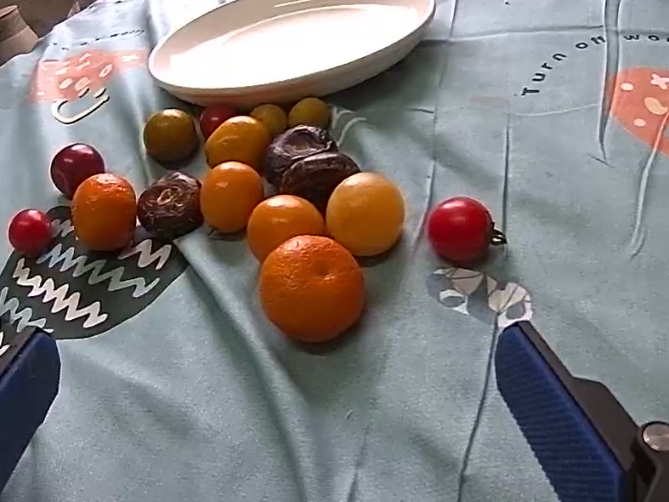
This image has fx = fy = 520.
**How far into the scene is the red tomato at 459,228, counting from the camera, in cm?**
It's roughly 22.5cm from the lens.

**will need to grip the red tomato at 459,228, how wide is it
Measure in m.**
It's about 0.031m across.

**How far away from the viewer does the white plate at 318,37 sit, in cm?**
Depth: 47.1cm.

